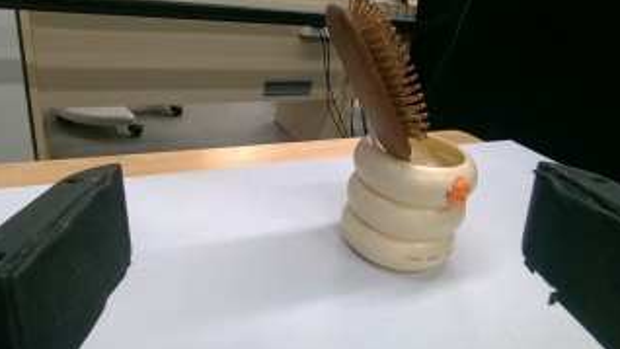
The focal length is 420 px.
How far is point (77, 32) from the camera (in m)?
1.296
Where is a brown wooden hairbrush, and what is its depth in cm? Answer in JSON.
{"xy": [375, 57], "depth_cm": 29.4}
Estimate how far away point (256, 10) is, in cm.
116.9
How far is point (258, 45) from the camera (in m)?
1.556
